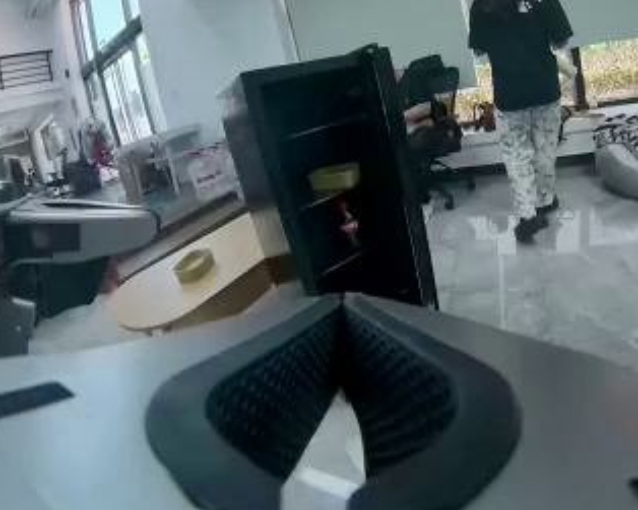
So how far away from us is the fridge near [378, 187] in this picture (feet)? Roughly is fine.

approximately 3 ft

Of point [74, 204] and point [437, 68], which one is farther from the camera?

point [437, 68]

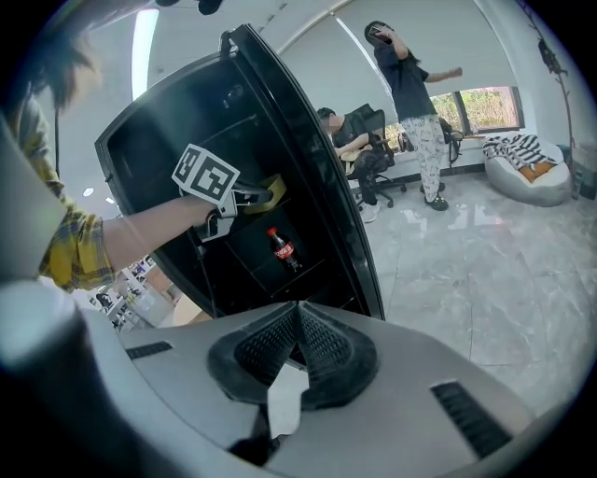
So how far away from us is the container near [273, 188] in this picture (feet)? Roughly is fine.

approximately 1 ft

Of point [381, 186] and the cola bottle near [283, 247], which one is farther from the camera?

point [381, 186]

